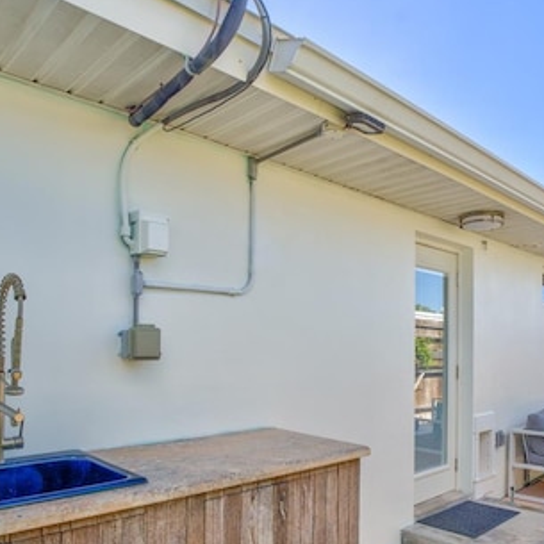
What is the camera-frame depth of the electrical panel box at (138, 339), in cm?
224.2
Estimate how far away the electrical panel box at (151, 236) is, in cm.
226.4
